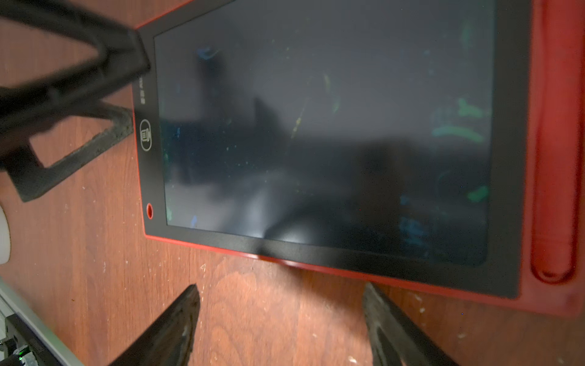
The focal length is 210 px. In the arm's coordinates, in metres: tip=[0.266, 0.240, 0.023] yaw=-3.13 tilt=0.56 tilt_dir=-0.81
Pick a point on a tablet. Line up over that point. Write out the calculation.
Tablet: pixel (342, 140)
Going straight down, the gripper lands at: (296, 283)
Gap right in the image ≈ 0.023 m
Gap up in the image ≈ 0.068 m
Image right, in the arm's axes = (cos(yaw), sin(yaw)) = (cos(-3.13), sin(-3.13)) = (-1.000, -0.012)
Image up, in the arm's axes = (-sin(yaw), cos(yaw)) = (0.012, -1.000)
Move = gap right × image right + gap up × image up = 0.023 × (-1.000, -0.012) + 0.068 × (0.012, -1.000) = (-0.022, -0.068) m
Target = tip + move = (0.266, 0.240) + (-0.022, -0.068) = (0.244, 0.172) m
Length of the move = √((-0.022)² + (-0.068)²) = 0.071 m
Already lined up (within 0.02 m)? 0.071 ≥ 0.02, so no
